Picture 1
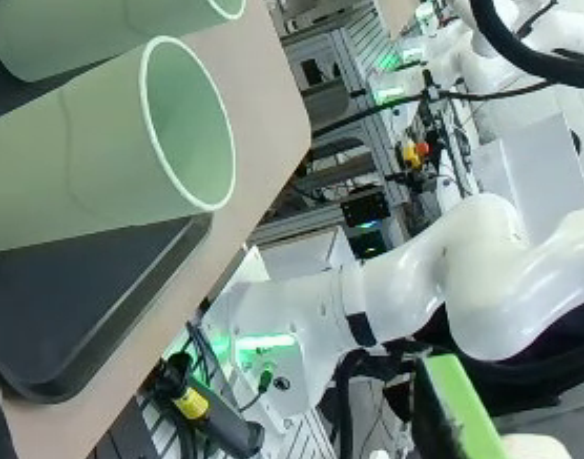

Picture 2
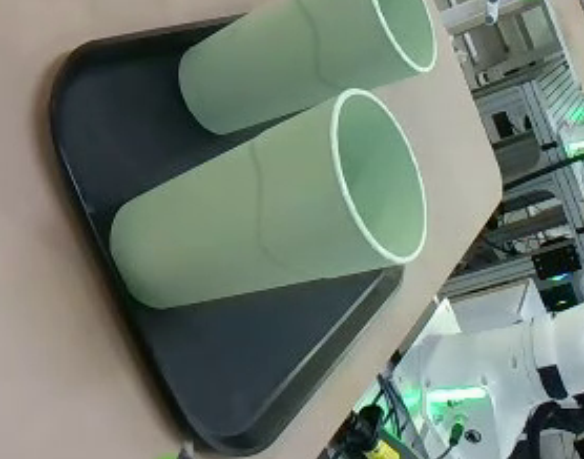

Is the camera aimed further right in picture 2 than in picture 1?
No.
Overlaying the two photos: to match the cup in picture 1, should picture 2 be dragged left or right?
Left.
